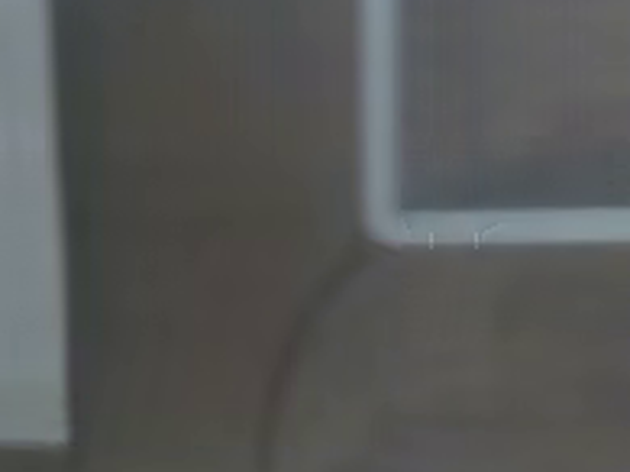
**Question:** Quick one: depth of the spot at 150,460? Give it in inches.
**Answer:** About 5.3 inches.

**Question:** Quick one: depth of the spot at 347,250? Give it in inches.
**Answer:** That's 5.0 inches.

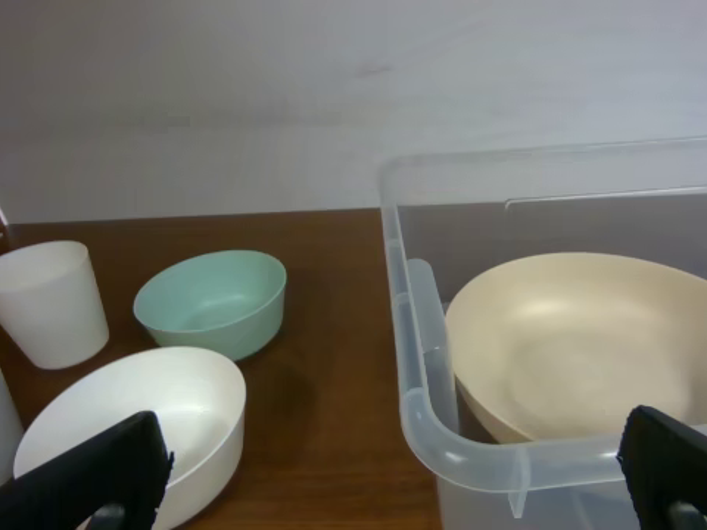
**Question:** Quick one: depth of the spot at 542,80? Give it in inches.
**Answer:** About 21.1 inches.

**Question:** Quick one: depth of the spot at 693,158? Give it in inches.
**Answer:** That's 13.5 inches.

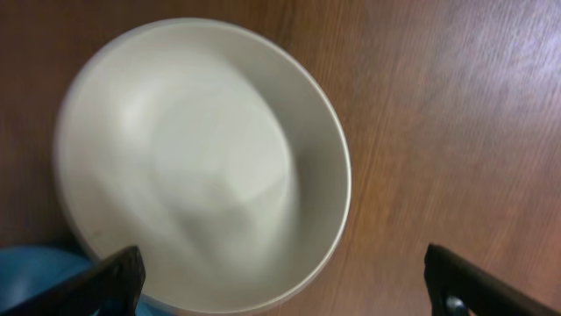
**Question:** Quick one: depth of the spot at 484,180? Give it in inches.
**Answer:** About 8.2 inches.

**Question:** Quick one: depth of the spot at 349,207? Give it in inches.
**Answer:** That's 8.8 inches.

